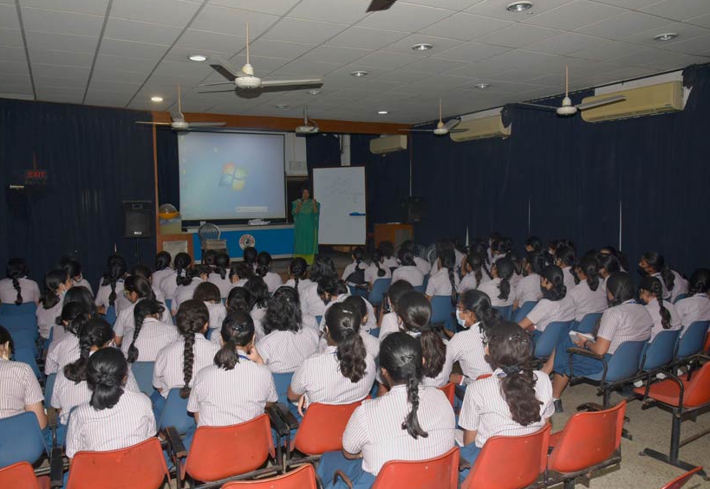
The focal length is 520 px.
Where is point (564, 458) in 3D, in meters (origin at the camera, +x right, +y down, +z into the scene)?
(1.03, 1.05, 2.56)

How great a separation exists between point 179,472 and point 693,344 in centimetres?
394

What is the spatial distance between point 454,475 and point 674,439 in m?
2.18

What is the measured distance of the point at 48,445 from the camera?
3063 millimetres

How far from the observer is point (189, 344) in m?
3.17

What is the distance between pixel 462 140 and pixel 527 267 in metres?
4.86

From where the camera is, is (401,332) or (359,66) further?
(359,66)

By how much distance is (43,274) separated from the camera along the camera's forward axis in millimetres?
8646

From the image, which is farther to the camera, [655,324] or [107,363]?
[655,324]

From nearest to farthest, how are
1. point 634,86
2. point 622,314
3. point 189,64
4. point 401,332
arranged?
point 401,332, point 622,314, point 189,64, point 634,86

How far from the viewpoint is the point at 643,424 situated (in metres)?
4.23

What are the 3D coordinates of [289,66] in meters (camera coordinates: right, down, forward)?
(-0.74, -2.03, 5.86)

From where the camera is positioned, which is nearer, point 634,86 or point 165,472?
point 165,472

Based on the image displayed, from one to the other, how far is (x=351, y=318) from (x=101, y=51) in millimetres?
4021

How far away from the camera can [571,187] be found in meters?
8.22

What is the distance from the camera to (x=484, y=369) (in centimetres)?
342

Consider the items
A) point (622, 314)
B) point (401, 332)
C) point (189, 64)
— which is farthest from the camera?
point (189, 64)

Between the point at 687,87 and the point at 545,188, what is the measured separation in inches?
104

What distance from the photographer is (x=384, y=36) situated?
4836 millimetres

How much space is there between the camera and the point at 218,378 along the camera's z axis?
272cm

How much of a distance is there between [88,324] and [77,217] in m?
6.75

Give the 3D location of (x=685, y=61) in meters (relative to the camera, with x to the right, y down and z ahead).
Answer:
(3.85, -2.13, 6.01)

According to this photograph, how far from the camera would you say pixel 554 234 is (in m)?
8.55
